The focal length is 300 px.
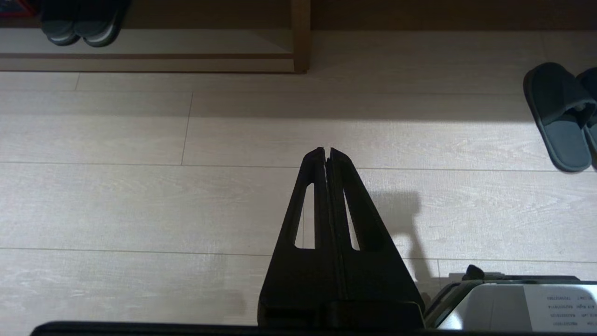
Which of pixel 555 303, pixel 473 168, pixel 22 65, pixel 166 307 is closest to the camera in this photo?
pixel 555 303

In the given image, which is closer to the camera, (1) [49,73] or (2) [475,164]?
(2) [475,164]

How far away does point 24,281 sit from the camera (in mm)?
633

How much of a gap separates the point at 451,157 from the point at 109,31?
85.6cm

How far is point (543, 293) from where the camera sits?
382 mm

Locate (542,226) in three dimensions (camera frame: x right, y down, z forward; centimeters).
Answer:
(52.4, 12.2, 64.8)

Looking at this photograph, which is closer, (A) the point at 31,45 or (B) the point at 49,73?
(A) the point at 31,45

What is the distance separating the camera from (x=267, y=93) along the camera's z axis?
760 millimetres

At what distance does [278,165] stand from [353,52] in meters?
0.359

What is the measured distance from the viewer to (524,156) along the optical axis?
0.695m

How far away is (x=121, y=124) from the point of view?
74.2cm

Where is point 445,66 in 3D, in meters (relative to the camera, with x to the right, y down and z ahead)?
(0.371, -0.264, 0.769)

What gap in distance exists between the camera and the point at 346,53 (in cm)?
78.8

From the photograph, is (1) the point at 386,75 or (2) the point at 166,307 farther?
(1) the point at 386,75

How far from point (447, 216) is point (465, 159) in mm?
143

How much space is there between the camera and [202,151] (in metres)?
0.717

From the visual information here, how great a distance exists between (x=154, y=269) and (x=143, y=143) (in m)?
0.297

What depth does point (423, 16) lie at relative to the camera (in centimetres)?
81.5

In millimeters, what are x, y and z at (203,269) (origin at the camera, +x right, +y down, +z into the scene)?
(-203, 211, 636)

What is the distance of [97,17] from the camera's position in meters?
0.708

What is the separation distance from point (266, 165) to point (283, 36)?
0.308m

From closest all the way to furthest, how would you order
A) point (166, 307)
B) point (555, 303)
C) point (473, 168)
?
1. point (555, 303)
2. point (166, 307)
3. point (473, 168)

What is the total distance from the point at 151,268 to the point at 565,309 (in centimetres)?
70.2
